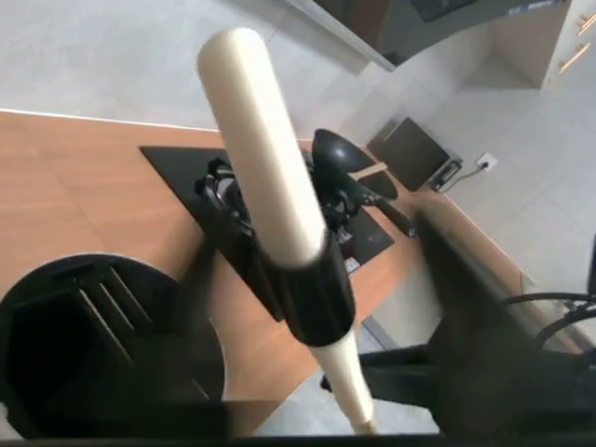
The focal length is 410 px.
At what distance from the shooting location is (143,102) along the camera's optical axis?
681mm

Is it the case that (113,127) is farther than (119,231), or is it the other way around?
(113,127)

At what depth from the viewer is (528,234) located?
6.194 ft

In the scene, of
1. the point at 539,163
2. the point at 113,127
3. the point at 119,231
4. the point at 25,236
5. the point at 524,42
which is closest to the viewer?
the point at 25,236

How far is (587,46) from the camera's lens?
67.05 inches

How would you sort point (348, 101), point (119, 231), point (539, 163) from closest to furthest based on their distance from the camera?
1. point (119, 231)
2. point (348, 101)
3. point (539, 163)

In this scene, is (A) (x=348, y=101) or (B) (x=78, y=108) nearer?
(B) (x=78, y=108)

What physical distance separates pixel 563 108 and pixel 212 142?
1648 mm

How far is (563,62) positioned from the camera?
166.1 cm

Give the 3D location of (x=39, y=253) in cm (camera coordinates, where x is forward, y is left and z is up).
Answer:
(42.2, 27.3, -3.2)

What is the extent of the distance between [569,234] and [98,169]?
6.366ft

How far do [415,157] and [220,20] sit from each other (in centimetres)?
116.4

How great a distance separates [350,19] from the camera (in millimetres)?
761

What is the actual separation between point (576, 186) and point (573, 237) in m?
0.223

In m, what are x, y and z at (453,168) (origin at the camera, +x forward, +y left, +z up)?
(1.802, -0.675, 0.240)

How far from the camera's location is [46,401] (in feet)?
0.659

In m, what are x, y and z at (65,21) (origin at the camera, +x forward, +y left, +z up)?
(0.500, 0.289, 0.250)

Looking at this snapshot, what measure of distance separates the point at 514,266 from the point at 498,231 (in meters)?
0.176

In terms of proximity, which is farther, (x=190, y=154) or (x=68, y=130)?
(x=190, y=154)

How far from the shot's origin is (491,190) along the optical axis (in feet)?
6.349

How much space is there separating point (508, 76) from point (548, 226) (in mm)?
697

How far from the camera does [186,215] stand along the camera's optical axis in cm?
61.6

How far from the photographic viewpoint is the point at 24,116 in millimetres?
539
